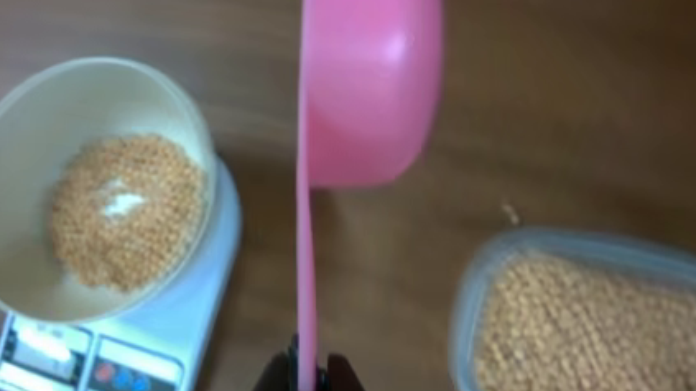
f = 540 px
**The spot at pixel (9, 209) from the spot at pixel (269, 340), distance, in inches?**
7.9 inches

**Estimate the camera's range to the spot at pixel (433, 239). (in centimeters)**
38.4 centimeters

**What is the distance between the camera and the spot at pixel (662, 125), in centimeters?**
38.8 centimeters

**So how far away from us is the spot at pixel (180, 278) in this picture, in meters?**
0.347 meters

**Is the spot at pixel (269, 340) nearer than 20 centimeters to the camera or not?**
no

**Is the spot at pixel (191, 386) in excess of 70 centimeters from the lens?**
no

